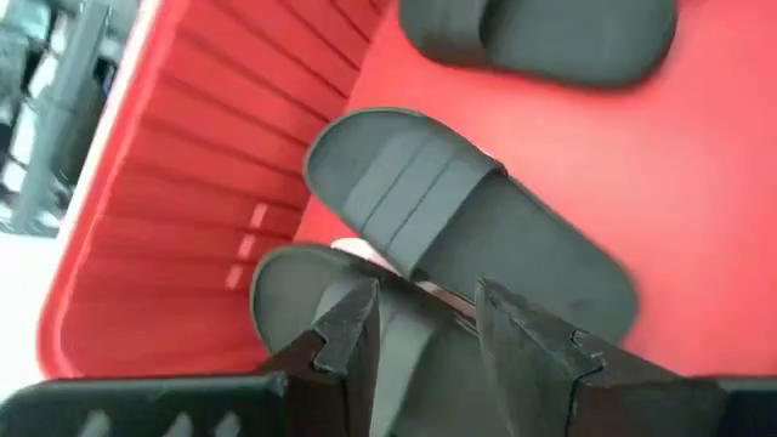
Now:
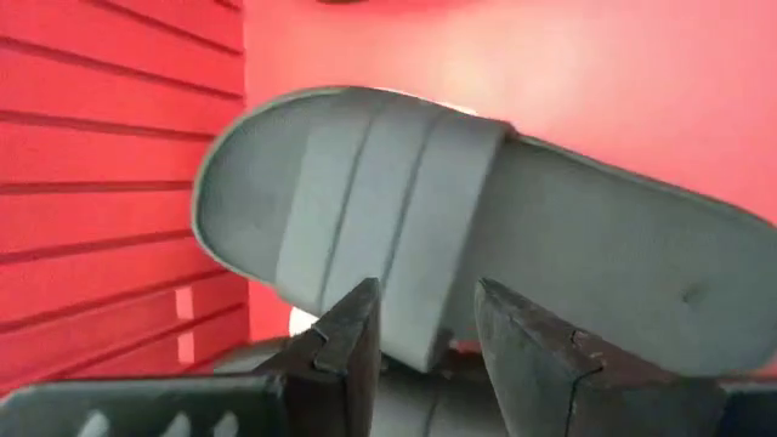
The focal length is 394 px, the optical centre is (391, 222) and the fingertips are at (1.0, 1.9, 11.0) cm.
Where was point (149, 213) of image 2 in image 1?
[269, 148]
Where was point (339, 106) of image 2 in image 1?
[414, 124]
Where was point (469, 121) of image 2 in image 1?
[480, 156]
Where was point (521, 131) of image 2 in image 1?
[508, 171]
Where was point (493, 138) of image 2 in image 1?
[484, 171]
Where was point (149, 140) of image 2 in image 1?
[286, 103]
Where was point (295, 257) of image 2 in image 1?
[361, 196]
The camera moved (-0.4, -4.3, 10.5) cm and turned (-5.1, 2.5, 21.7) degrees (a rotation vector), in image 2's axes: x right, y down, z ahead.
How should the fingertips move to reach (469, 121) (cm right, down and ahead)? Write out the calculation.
Match in image 1: (480, 156)
Lens distortion: small
Corrected for the turn = (480, 156) rotated by (5.1, -2.5, -21.7) degrees = (427, 95)
Parallax in x = 427 - 469 = -42 px
Pixels from centre = 427 - 391 = 36 px
Depth = (focal length * move right - pixels from centre * move ahead) / parallax = (394 * (-0.4) - 36 * 10.5) / (-42) = (-157.6 - 378) / (-42) = -535.6 / (-42) = 12.8 cm
Right of the camera = (x - centre x) * depth / focal length = (469 - 391) * 12.8 / 394 = 2.5 cm
Down from the camera = (y - centre y) * depth / focal length = (121 - 222) * 12.8 / 394 = -3.3 cm
From the fingertips = (right, down, depth) - fingertips = (2.5, -3.3, 12.8) - (1.0, 1.9, 11.0) = (1.5, -5.2, 1.8) cm
Would closing now pinch that exact spot? no
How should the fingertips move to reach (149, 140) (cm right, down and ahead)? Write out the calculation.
Match in image 1: (286, 103)
Lens distortion: small
Corrected for the turn = (286, 103) rotated by (5.1, -2.5, -21.7) degrees = (220, 116)
Parallax in x = 220 - 149 = 71 px
Pixels from centre = 220 - 391 = -171 px
Depth = (focal length * move right - pixels from centre * move ahead) / parallax = (394 * (-0.4) - (-171) * 10.5) / 71 = (-157.6 - (-1795.5)) / 71 = 1637.9 / 71 = 23.1 cm
Right of the camera = (x - centre x) * depth / focal length = (149 - 391) * 23.1 / 394 = -14.2 cm
Down from the camera = (y - centre y) * depth / focal length = (140 - 222) * 23.1 / 394 = -4.8 cm
From the fingertips = (right, down, depth) - fingertips = (-14.2, -4.8, 23.1) - (1.0, 1.9, 11.0) = (-15.2, -6.7, 12.1) cm
Would closing now pinch that exact spot? no
